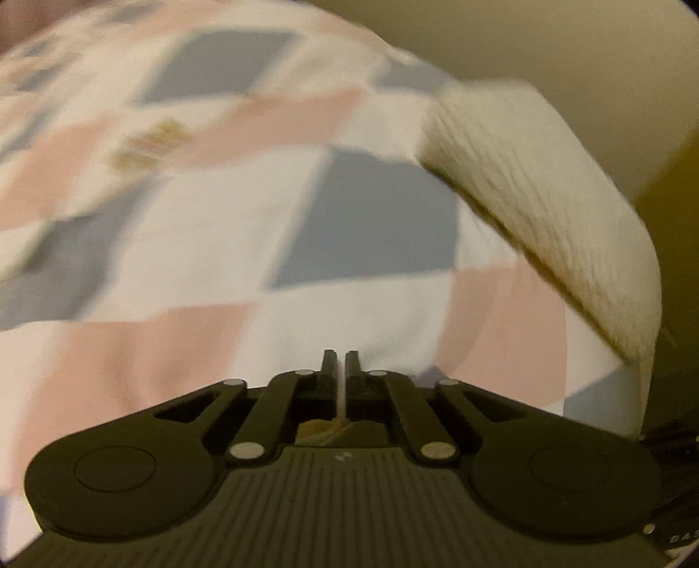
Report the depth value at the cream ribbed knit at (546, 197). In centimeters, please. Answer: 21.2cm
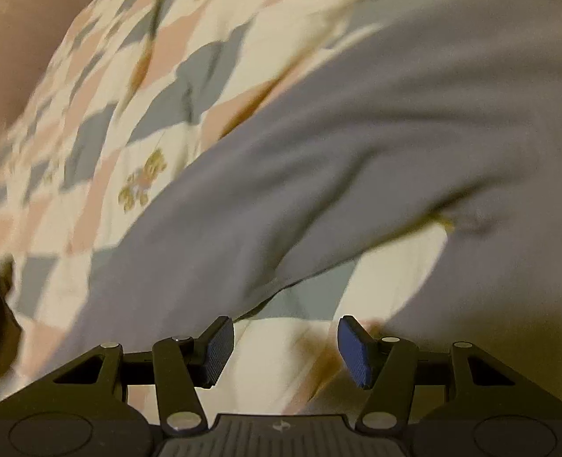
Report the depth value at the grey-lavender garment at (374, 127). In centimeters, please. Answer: 19.9cm
